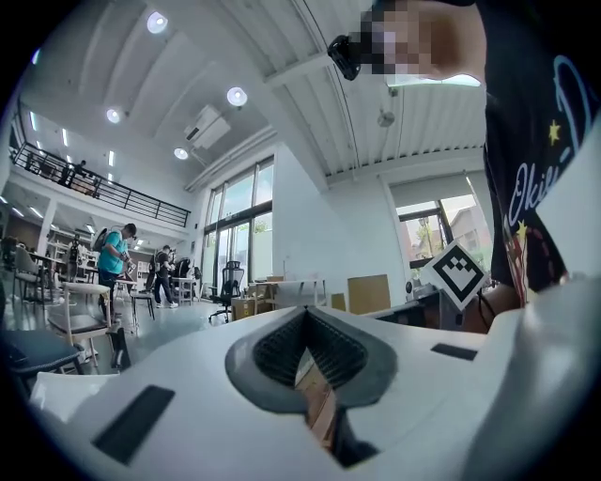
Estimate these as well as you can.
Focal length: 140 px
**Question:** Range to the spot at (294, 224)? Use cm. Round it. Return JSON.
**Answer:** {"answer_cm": 277}

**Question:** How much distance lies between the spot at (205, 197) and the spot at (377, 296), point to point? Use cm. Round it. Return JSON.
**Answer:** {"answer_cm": 615}

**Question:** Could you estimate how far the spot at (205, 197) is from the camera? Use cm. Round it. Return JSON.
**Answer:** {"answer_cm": 474}

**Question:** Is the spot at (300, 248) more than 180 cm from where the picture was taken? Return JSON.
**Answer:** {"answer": true}

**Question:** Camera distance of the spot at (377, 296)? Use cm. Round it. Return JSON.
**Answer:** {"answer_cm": 189}

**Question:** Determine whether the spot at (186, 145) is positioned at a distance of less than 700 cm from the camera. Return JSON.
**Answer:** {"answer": true}

